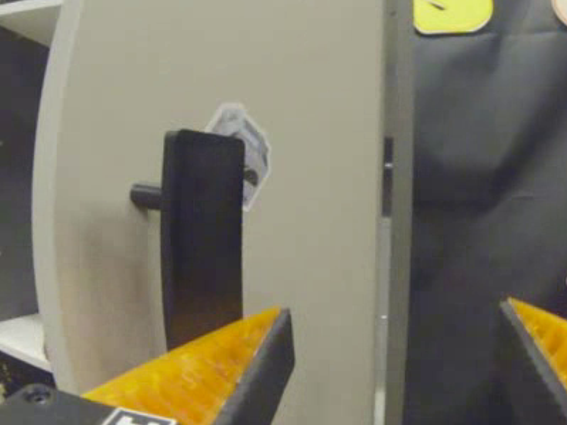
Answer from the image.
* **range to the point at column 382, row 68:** 32.8 cm.
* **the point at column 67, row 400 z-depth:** 9.0 cm.
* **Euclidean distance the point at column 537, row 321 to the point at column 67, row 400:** 13.4 cm.
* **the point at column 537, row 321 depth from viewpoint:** 12.4 cm.
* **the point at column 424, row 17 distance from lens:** 80.2 cm.
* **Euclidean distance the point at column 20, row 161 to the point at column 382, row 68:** 51.2 cm.
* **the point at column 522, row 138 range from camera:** 74.0 cm.
